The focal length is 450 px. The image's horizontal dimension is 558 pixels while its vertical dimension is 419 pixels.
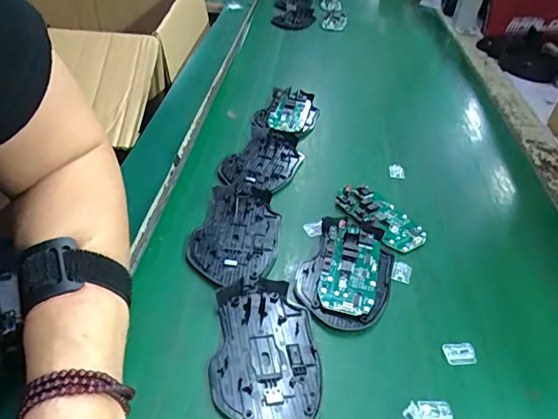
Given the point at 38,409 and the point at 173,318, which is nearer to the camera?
the point at 38,409

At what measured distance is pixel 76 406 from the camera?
210 mm

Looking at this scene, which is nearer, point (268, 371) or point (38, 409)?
point (38, 409)

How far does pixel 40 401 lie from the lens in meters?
0.207

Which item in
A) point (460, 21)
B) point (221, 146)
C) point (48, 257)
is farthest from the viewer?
point (460, 21)

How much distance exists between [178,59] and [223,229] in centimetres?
40.3

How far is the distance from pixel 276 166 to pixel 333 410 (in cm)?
25.0

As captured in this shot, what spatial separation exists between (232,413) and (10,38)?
0.816ft

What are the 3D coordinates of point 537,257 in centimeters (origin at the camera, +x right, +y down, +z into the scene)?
(24.0, 4.5, 42.3)

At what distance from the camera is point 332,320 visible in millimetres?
341

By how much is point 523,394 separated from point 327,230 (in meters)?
0.188

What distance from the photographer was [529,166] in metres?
0.512

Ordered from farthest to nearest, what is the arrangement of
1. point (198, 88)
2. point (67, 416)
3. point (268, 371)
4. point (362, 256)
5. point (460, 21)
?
point (460, 21) → point (198, 88) → point (362, 256) → point (268, 371) → point (67, 416)

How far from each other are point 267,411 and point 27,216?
188mm

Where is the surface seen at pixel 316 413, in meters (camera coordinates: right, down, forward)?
(0.024, 0.130, 0.289)

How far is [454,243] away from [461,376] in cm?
17.0

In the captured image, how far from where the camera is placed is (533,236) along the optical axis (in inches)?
17.55

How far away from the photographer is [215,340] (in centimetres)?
32.0

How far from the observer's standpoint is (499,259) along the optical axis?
1.396ft

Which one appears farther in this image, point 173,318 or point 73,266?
point 173,318

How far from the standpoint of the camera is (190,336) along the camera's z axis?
32.2 cm

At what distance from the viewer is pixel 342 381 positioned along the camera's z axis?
12.03 inches

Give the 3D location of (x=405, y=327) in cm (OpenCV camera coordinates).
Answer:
(9.8, 9.1, 35.0)
